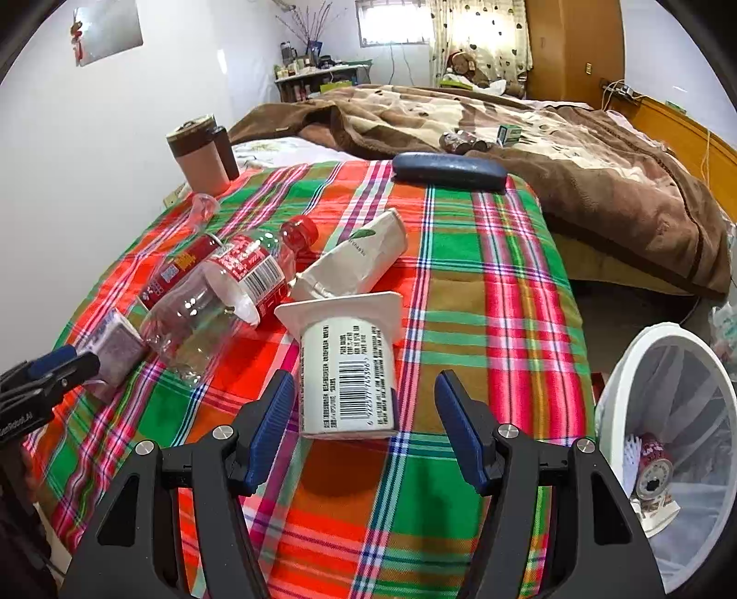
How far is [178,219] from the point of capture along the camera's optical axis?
14.49 inches

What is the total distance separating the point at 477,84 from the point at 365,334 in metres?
2.52

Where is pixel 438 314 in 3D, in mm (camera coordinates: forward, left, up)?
(187, -53, -5)

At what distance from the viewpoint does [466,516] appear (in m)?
0.10

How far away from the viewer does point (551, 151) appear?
58.8 centimetres

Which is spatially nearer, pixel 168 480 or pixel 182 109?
pixel 168 480

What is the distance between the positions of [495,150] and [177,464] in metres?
0.76

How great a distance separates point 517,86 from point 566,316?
2.59 m

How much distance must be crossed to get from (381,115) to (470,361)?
91.8cm

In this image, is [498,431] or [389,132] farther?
[389,132]

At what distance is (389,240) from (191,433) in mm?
187

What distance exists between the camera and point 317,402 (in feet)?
0.37

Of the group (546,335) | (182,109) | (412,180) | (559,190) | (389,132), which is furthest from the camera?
(182,109)

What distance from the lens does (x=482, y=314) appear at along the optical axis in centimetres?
18.2

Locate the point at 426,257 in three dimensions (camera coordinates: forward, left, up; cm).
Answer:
(22.7, -5.4, 3.9)

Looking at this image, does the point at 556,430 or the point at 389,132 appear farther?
the point at 389,132

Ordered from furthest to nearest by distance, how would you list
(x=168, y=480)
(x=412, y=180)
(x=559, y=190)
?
(x=559, y=190) → (x=412, y=180) → (x=168, y=480)

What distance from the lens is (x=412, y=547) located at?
0.317 ft

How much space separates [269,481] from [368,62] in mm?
2776

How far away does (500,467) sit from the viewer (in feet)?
0.21

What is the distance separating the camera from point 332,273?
6.76 inches

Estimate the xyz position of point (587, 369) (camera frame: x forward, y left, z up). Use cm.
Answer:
(14.4, -15.4, -4.3)

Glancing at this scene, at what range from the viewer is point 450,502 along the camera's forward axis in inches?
4.35
